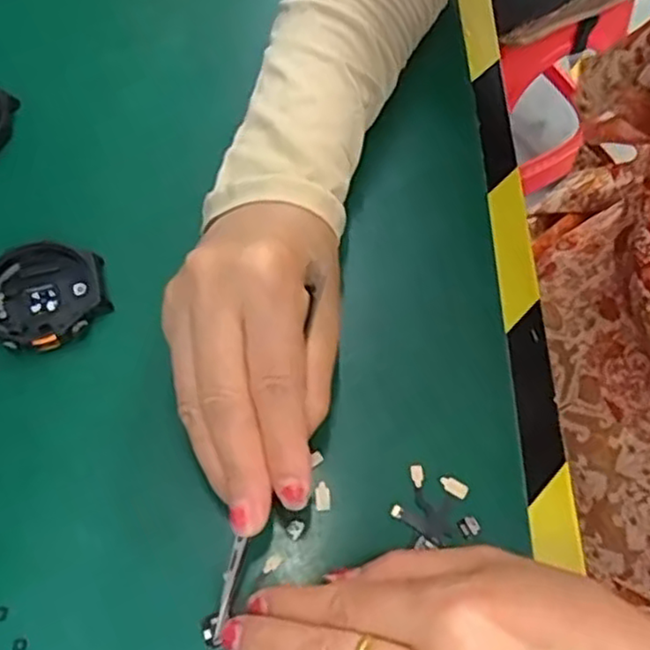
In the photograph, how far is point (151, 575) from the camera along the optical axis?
0.253m

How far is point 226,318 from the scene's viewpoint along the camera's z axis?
22.8 cm

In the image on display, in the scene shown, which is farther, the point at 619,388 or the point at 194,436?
the point at 619,388

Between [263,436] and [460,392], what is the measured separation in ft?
0.316

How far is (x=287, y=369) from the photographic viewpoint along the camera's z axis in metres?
0.229

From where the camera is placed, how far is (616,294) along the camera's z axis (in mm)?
387

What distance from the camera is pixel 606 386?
37.9 cm

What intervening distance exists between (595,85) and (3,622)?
313mm

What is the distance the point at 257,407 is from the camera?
0.229 m

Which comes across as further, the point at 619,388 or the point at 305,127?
the point at 619,388

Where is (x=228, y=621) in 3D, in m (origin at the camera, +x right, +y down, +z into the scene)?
(-0.033, 0.102, 0.241)

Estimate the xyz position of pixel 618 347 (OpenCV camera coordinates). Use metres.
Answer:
(0.162, 0.012, 0.379)

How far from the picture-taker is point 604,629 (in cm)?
20.6

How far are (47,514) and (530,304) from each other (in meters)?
0.216

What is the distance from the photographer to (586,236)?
0.435m

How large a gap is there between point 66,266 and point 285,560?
15.9 centimetres

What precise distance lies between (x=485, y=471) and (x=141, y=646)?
0.141 metres

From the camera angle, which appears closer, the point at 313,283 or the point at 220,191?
the point at 313,283

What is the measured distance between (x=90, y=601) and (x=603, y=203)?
0.397m

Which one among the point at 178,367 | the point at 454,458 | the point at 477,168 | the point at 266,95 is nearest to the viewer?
the point at 178,367

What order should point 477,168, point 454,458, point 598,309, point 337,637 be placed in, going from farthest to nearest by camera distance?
point 598,309 → point 477,168 → point 454,458 → point 337,637

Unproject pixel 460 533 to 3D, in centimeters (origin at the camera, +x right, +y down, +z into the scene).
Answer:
(5.1, 7.8, 26.1)

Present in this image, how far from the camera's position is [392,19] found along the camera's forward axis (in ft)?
1.064
